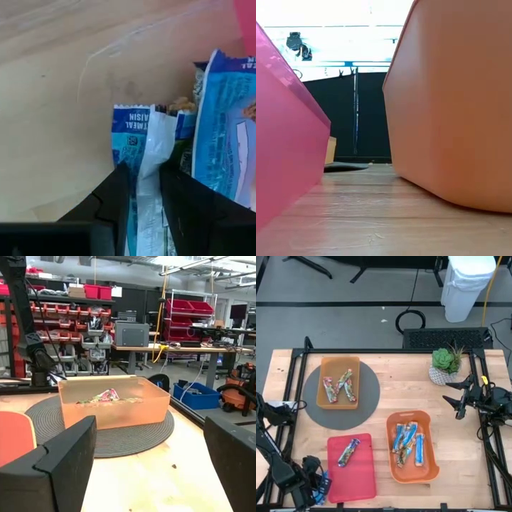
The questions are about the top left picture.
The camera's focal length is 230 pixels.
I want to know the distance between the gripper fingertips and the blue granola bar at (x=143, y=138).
About 22 mm.
